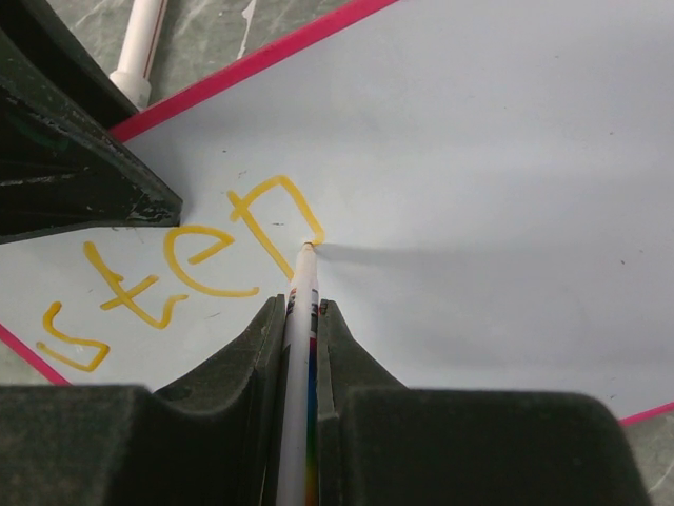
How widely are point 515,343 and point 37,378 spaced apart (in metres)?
0.388

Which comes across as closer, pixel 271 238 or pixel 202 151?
pixel 202 151

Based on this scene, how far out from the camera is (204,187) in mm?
167

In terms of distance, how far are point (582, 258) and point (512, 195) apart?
0.051m

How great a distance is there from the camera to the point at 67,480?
0.030 m

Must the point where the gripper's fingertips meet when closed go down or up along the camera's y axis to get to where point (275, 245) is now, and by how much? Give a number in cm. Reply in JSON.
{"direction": "up", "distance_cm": 2.1}

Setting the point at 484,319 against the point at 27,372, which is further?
the point at 27,372

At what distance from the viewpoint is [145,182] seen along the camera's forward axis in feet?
0.487

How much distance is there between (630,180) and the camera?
18.5 centimetres

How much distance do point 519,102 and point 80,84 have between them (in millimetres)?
148

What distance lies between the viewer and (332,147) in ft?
0.539

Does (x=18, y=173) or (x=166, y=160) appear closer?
(x=18, y=173)

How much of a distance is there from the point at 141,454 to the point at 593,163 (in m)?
0.193

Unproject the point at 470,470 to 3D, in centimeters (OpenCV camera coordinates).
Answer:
(0.9, 1.5, 3.1)

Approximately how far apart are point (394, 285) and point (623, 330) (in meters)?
0.126

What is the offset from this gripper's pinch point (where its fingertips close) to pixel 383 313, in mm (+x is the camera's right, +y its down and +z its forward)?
(32, 9, 59)

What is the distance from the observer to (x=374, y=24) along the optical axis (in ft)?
0.472

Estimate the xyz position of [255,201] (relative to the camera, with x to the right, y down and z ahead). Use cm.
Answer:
(-3.1, -1.9, 17.3)

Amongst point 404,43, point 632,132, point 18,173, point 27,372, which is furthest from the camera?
point 27,372

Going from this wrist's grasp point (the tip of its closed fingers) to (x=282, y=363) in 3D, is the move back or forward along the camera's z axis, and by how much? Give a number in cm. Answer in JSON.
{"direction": "back", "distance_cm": 6.1}

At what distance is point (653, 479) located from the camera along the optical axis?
29.5cm

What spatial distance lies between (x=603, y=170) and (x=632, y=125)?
1.8 cm

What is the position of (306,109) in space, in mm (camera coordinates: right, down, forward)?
(-10, -49, 156)

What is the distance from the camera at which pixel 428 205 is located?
7.13 inches

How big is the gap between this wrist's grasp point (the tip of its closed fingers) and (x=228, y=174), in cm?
5.7

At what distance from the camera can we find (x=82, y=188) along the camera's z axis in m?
0.140

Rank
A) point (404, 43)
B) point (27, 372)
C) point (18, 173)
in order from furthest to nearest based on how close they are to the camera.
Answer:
point (27, 372)
point (404, 43)
point (18, 173)
